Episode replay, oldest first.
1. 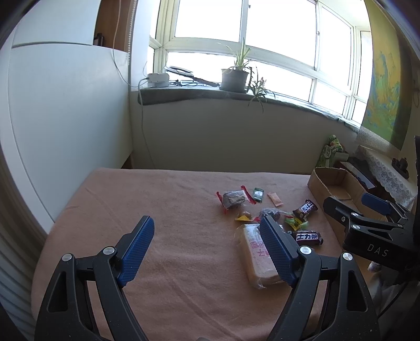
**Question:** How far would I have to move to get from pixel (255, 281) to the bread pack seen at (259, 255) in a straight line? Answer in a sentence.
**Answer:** The distance is about 1.6 in.

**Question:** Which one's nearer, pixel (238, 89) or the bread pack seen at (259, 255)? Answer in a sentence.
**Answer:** That's the bread pack seen at (259, 255).

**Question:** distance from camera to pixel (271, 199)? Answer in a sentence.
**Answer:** The depth is 14.5 in.

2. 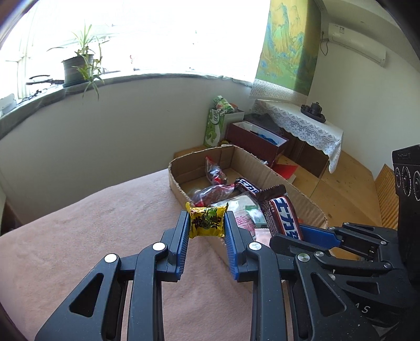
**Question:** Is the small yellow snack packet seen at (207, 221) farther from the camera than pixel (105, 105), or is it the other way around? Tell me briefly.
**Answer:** Looks like pixel (105, 105).

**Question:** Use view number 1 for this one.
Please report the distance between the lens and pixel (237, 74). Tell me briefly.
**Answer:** 25.8 in, roughly.

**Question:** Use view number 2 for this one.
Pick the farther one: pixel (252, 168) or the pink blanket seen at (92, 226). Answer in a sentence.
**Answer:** Pixel (252, 168) is farther.

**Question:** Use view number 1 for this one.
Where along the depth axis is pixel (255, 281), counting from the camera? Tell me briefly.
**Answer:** Around 7.3 in.

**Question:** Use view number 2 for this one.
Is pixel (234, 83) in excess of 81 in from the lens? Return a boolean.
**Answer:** False

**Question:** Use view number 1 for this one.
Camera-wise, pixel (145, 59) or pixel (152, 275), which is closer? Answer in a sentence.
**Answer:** The nearer one is pixel (152, 275).

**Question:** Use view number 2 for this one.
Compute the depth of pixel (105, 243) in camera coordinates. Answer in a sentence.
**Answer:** I'd estimate 7.8 in.

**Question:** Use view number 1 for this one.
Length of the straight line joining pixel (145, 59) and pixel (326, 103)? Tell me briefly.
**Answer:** Somewhere around 75.4 in.

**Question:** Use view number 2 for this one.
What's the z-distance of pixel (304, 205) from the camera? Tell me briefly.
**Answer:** Around 9.7 in.

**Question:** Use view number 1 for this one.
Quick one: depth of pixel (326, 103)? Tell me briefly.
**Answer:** Close to 55.1 in.

